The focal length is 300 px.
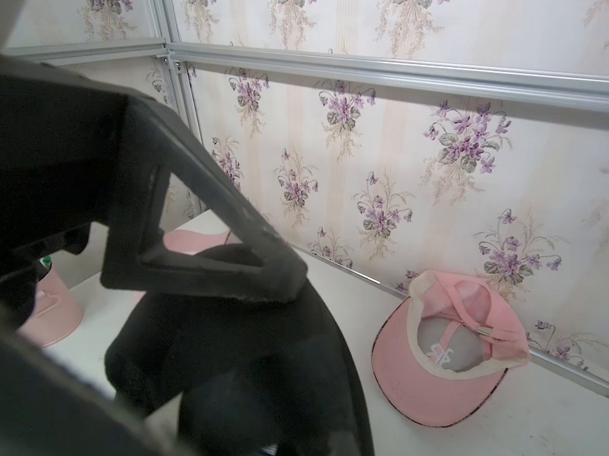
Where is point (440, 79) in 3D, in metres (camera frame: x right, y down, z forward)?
(0.185, -0.188, 0.400)

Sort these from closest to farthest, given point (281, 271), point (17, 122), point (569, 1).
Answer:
point (17, 122), point (281, 271), point (569, 1)

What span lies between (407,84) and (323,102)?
0.617ft

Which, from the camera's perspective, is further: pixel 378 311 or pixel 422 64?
pixel 378 311

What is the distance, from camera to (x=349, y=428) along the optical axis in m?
0.075

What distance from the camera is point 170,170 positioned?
0.330ft

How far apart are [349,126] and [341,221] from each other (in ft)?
0.634

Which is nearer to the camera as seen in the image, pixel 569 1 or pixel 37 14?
pixel 569 1

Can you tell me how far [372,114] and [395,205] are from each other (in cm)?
16.3

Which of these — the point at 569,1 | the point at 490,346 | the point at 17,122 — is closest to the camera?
the point at 17,122

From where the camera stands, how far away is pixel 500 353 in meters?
0.459

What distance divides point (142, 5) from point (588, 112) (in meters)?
0.811

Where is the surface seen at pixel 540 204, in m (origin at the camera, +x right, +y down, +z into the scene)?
(0.353, -0.033, 0.433)

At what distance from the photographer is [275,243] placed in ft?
0.336

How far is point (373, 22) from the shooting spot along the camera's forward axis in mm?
459

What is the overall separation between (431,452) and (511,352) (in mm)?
191

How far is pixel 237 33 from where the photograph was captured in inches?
23.80

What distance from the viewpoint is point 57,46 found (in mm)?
538

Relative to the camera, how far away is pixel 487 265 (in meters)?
0.517

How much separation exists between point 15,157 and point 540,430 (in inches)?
23.04

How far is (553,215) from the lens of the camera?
0.430 metres

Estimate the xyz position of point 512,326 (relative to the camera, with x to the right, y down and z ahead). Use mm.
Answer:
(344, 153, 479)

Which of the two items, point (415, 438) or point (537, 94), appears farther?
point (415, 438)
